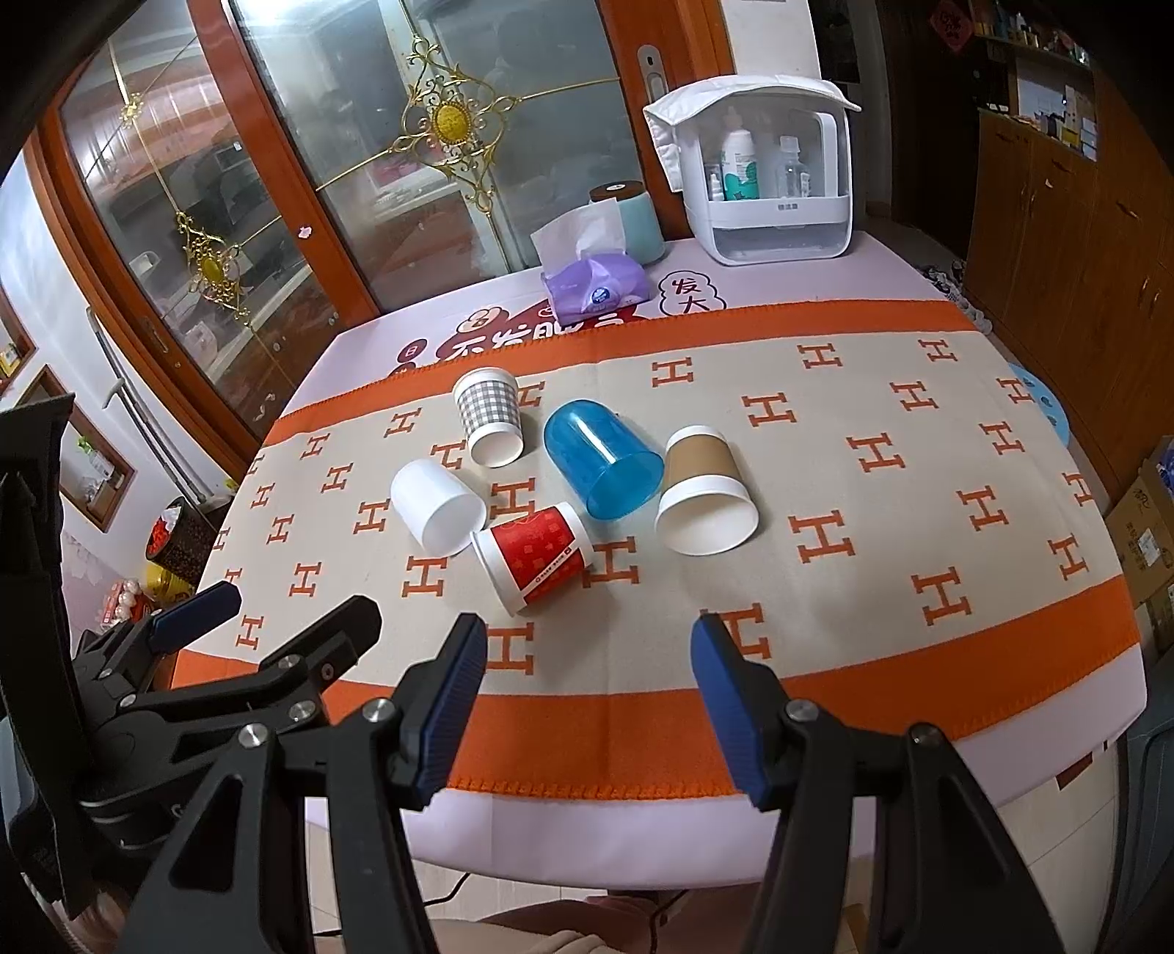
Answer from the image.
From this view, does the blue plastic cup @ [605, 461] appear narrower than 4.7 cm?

no

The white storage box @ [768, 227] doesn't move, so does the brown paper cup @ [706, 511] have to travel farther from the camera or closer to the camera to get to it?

farther

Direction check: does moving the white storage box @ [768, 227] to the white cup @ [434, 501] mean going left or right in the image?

left

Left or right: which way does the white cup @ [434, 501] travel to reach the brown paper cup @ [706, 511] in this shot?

right

